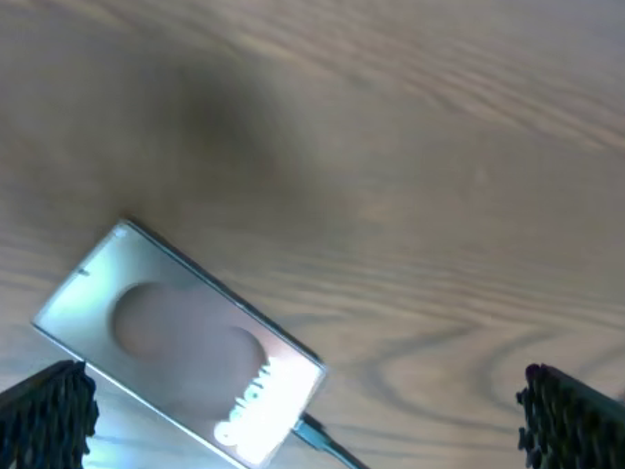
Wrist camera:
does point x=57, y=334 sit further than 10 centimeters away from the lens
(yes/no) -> Yes
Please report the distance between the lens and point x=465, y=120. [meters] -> 0.39 meters
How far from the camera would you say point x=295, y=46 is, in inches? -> 14 inches
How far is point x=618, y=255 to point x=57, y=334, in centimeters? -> 47 centimeters
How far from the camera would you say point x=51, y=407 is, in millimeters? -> 83 millimeters
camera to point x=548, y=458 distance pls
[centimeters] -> 9 centimeters
